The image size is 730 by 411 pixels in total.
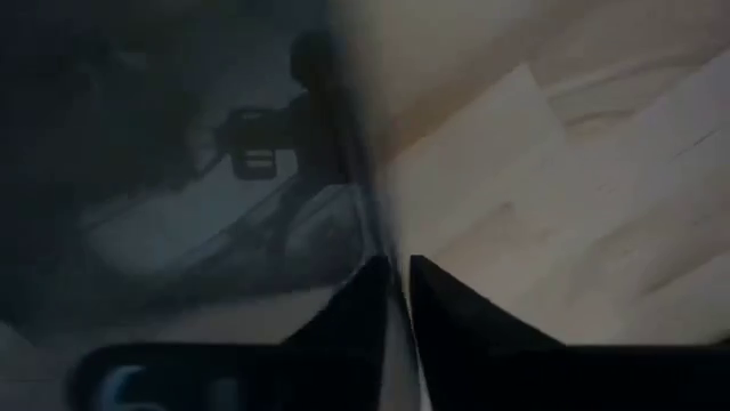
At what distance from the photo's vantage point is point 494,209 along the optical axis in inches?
7.03

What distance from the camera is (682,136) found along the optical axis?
0.17 meters

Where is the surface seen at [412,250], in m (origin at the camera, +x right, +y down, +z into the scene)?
(0.022, 0.020, 0.183)

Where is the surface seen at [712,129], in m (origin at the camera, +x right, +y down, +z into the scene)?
(0.157, -0.036, 0.167)

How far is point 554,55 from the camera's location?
0.15 m

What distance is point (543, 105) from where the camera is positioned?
160 mm

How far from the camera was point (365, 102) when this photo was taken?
0.485 feet

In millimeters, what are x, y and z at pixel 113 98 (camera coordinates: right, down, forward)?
(-85, -37, 123)

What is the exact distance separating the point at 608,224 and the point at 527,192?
0.159 ft

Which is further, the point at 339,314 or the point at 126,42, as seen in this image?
the point at 126,42

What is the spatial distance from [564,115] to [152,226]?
0.579 ft

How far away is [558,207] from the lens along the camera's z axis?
18.0cm

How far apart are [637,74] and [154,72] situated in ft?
0.62

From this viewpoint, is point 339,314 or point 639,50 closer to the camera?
point 339,314

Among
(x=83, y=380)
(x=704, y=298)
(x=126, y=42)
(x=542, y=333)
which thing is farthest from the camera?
(x=704, y=298)

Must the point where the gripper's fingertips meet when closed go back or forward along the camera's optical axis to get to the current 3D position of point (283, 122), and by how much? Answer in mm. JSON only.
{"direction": "forward", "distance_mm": 23}

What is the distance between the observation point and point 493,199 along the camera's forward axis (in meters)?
0.18

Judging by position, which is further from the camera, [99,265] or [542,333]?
[99,265]

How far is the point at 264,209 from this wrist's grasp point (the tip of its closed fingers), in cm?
6.3

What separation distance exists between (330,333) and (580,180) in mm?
160

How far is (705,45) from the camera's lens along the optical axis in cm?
15.3

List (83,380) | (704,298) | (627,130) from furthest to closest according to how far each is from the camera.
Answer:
1. (704,298)
2. (627,130)
3. (83,380)

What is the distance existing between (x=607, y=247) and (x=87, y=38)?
0.24 metres

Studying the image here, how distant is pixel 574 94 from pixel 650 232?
8.7 cm

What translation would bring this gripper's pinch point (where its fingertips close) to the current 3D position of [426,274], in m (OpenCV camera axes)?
(0.004, -0.003, -0.021)

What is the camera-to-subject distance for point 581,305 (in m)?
0.20

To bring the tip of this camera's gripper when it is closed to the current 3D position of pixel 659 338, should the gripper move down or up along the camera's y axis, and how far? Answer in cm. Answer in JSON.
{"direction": "down", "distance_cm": 5.5}
